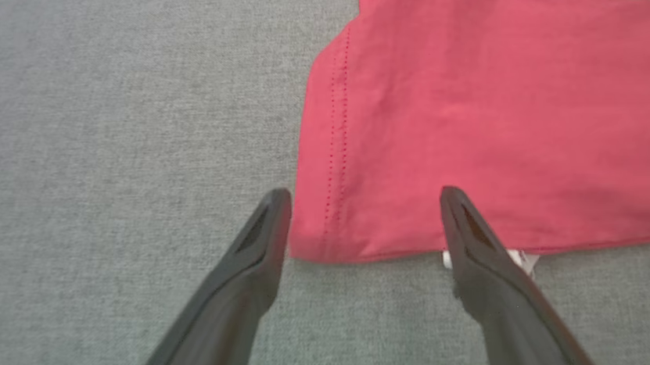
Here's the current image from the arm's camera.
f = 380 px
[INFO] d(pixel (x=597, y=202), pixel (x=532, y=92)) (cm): 5.2
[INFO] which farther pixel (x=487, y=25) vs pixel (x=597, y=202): pixel (x=487, y=25)
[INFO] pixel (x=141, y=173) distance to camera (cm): 16.3
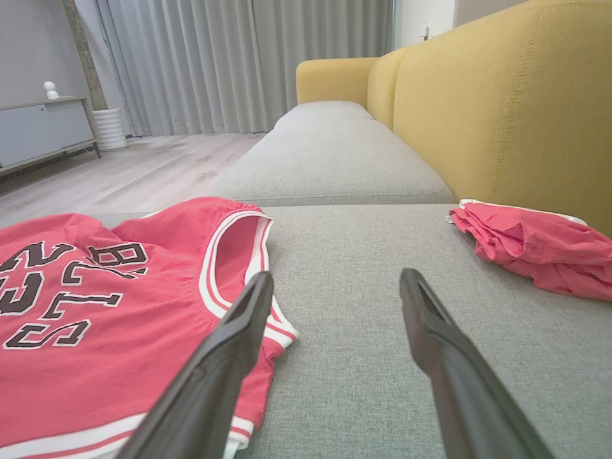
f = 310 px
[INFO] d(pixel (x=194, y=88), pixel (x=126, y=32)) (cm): 83.2
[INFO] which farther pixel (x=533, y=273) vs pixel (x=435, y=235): pixel (x=435, y=235)
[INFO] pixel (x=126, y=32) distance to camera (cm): 351.3
